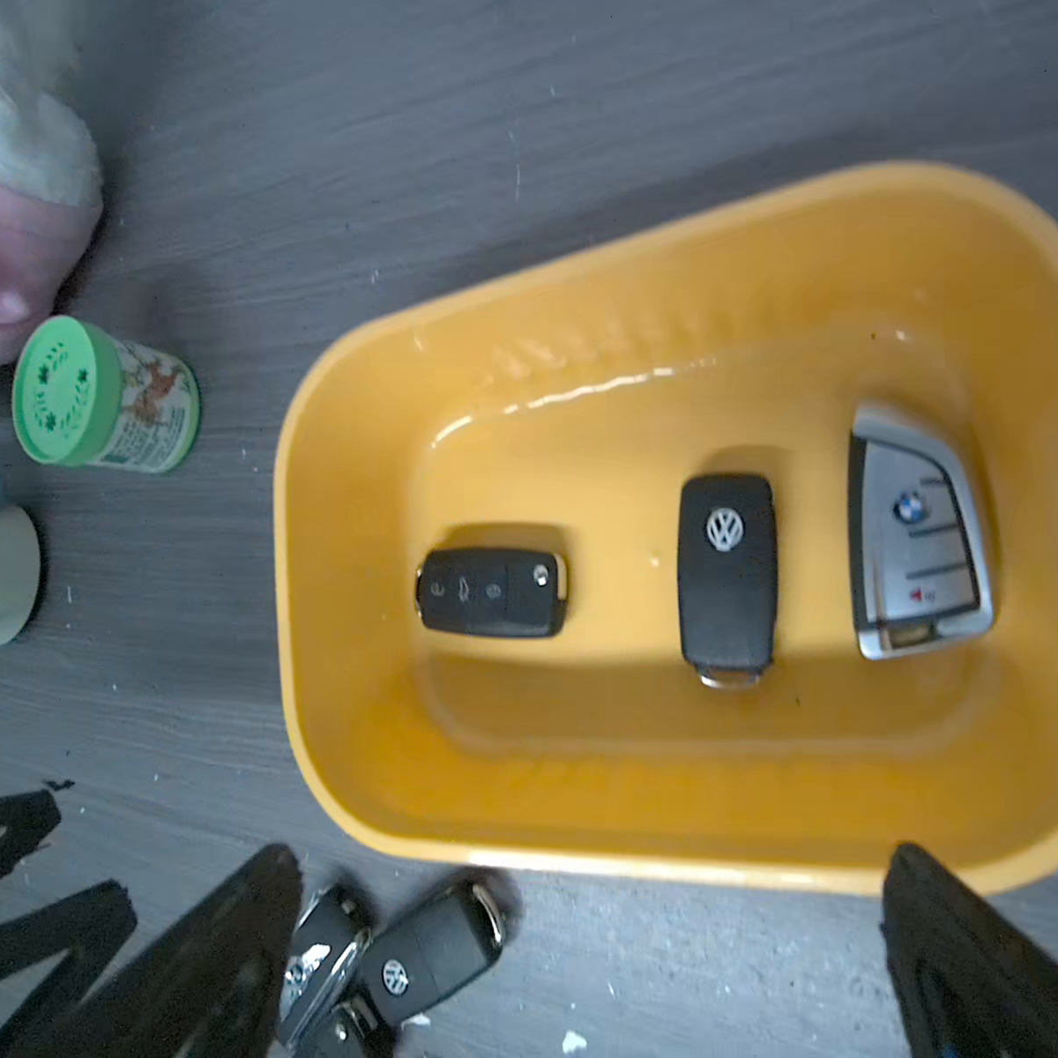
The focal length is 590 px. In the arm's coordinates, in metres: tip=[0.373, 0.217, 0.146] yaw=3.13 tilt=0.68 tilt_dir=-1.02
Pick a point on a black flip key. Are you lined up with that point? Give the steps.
Black flip key: pixel (483, 589)
Spot straight below the gripper: (751, 720)
Offset right in the image ≈ -0.100 m
Offset up in the image ≈ 0.043 m
Image right, in the arm's axes = (cos(yaw), sin(yaw)) = (cos(3.13), sin(3.13)) = (-1.000, 0.012)
Image up, in the arm's axes = (-sin(yaw), cos(yaw)) = (-0.012, -1.000)
Move = offset right × image right + offset up × image up = -0.100 × (-1.000, 0.012) + 0.043 × (-0.012, -1.000) = (0.099, -0.044) m
Target = tip + move = (0.373, 0.217) + (0.099, -0.044) = (0.472, 0.173) m
Distance to move = √(0.099² + (-0.044)²) = 0.108 m
Lined up (within 0.02 m)? 0.108 ≥ 0.02, so no
